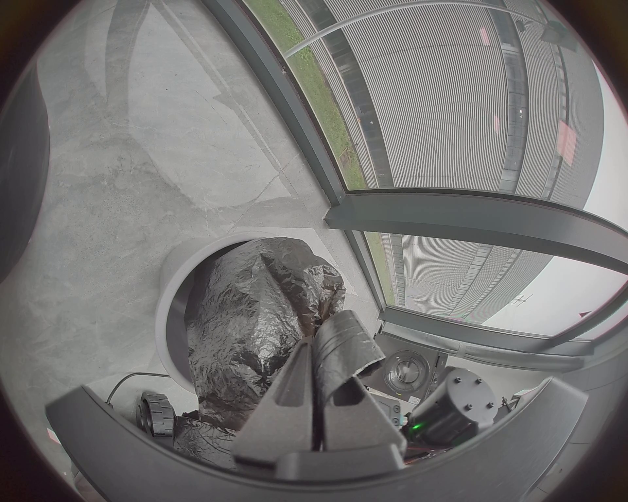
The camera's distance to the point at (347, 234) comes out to 84.9 cm.
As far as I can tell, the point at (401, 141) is 44.6 cm from the camera.
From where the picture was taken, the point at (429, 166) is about 46.2 cm away.
